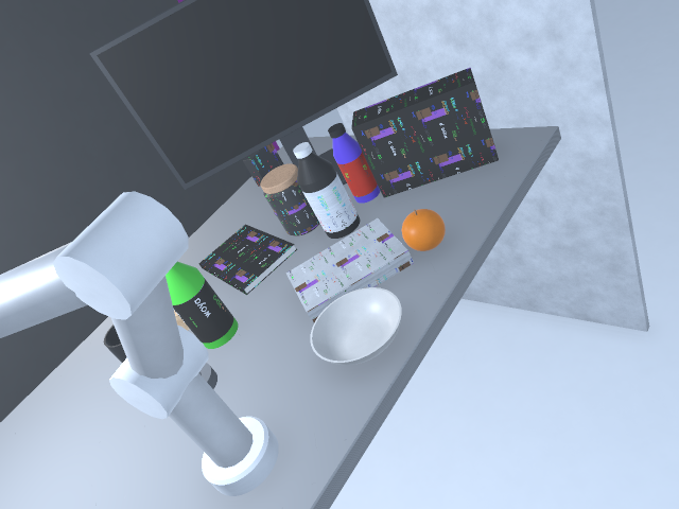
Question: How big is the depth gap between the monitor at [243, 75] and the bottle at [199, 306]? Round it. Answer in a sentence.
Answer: The distance from the camera to the monitor at [243, 75] minus the distance to the bottle at [199, 306] comes out to 21 centimetres.

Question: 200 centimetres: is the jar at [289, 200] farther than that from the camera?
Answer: No.

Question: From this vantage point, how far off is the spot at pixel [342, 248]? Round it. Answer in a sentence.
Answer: The camera sees the spot at pixel [342, 248] at a depth of 98 centimetres.

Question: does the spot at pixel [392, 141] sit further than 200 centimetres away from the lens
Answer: No.

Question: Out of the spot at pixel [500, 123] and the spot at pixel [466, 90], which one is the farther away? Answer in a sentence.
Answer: Depth comparison of the spot at pixel [500, 123] and the spot at pixel [466, 90]: the farther is the spot at pixel [500, 123].

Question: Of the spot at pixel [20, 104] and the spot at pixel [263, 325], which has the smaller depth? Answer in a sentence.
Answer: The spot at pixel [20, 104] and the spot at pixel [263, 325] differ in depth, and the closer of them is the spot at pixel [263, 325].

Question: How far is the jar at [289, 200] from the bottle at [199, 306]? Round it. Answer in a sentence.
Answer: Going straight from the jar at [289, 200] to the bottle at [199, 306] covers 27 centimetres.

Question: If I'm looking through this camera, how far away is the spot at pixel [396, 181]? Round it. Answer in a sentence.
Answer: In camera coordinates, the spot at pixel [396, 181] has a depth of 108 centimetres.

